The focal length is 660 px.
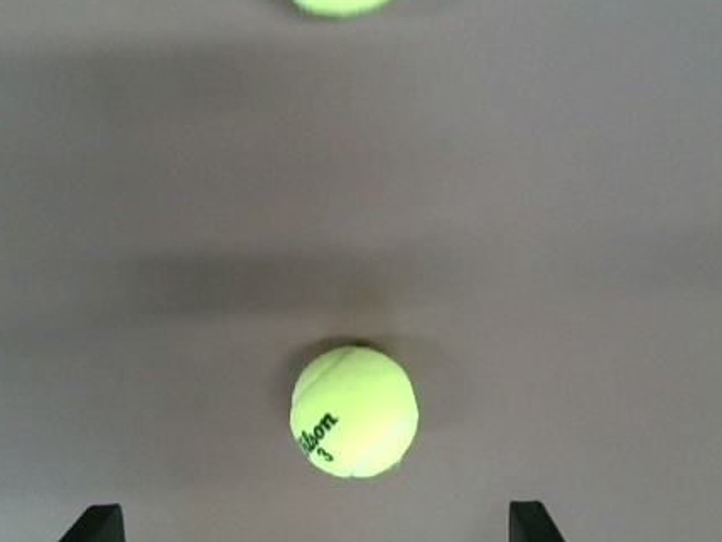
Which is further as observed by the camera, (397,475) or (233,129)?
(397,475)

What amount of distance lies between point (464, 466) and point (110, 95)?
29.2 centimetres

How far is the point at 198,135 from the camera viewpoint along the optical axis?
0.313 meters

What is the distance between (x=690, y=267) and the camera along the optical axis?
1.134ft

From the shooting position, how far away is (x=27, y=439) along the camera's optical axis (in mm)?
394

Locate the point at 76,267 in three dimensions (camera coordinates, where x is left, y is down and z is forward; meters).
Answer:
(0.150, -0.002, 0.342)

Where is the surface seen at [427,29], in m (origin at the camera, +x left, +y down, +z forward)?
(-0.030, -0.108, 0.293)

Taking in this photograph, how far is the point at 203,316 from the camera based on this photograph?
357mm

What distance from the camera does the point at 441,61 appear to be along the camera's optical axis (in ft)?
0.980

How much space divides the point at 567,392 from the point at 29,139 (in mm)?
318

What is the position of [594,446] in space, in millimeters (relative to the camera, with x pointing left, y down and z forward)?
(-143, 108, 399)

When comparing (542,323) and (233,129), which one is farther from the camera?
(542,323)

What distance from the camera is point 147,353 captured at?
367 millimetres

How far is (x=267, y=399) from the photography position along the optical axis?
1.253 feet

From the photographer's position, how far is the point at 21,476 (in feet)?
1.334

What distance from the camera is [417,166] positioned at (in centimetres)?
32.0

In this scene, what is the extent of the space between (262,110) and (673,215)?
0.699 feet

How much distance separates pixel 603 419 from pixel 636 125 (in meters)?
0.177

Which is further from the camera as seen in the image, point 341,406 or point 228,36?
point 341,406

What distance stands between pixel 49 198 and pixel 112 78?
71 mm

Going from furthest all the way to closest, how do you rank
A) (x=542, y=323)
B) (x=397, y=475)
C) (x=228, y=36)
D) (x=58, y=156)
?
(x=397, y=475) > (x=542, y=323) > (x=58, y=156) > (x=228, y=36)

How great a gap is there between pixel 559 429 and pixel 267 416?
0.176 metres

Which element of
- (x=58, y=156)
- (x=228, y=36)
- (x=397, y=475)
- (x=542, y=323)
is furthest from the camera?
(x=397, y=475)
